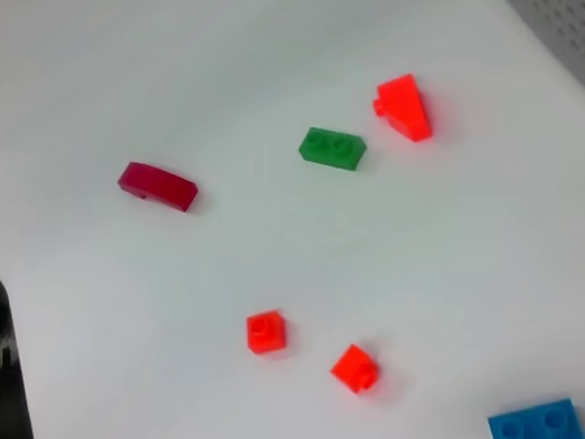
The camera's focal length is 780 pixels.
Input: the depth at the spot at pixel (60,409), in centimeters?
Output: 39.6 cm
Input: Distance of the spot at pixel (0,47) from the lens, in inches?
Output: 23.1 in
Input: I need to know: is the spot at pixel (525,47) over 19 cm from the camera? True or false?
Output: true
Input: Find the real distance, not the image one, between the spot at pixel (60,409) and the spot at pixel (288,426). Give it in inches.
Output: 5.0 in
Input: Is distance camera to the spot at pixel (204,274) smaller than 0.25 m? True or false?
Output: false
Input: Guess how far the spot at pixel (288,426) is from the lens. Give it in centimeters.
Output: 34.4 cm
